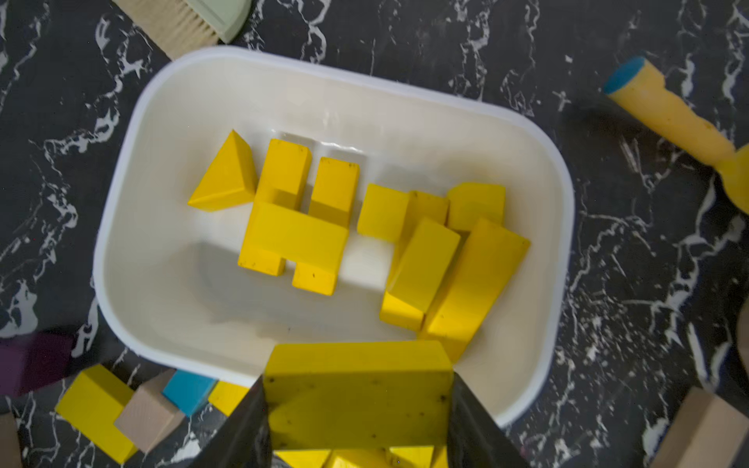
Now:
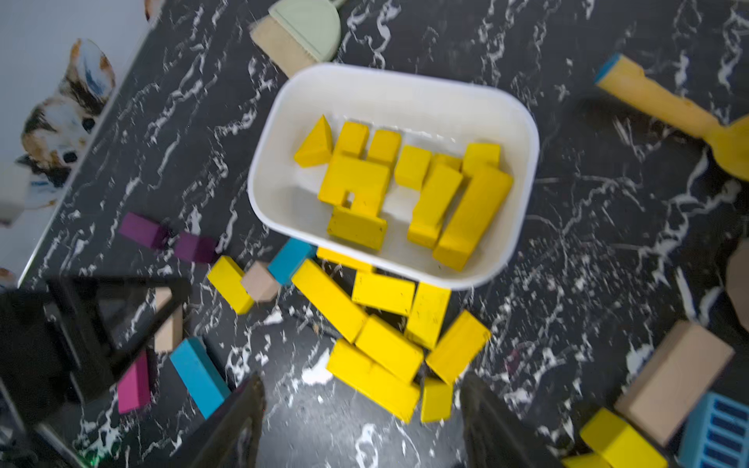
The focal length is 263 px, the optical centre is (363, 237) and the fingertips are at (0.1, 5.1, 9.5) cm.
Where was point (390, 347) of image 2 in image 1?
out of view
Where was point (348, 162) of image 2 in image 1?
[281, 214]
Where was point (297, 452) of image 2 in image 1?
out of view
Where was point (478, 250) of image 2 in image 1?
[482, 334]
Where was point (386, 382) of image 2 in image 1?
out of view
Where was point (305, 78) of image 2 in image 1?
[191, 72]
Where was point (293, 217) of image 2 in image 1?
[202, 297]
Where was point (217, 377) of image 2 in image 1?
out of view
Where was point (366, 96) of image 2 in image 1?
[302, 105]
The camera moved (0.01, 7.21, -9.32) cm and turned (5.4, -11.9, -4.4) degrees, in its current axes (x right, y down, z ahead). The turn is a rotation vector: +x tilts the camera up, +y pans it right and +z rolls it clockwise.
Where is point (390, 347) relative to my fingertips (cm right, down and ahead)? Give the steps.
Match in image 1: out of view, so can't triangulate
Depth by eye ≈ 24.0 cm
Right of the camera ≈ 2.5 cm
Down from the camera ≈ 9.4 cm
From the fingertips = (right, down, depth) - fingertips = (2.5, 9.4, 24.0) - (0.1, 5.1, 9.5) = (2.4, 4.3, 14.5) cm
Would the fingertips close on that exact spot? no
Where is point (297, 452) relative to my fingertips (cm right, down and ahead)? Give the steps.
Match in image 1: out of view, so can't triangulate
Depth by eye ≈ 26.6 cm
Right of the camera ≈ -6.7 cm
Down from the camera ≈ 20.4 cm
From the fingertips = (right, down, depth) - fingertips = (-6.7, 20.4, 26.6) - (0.1, 5.1, 9.5) = (-6.8, 15.3, 17.1) cm
Would the fingertips close on that exact spot? no
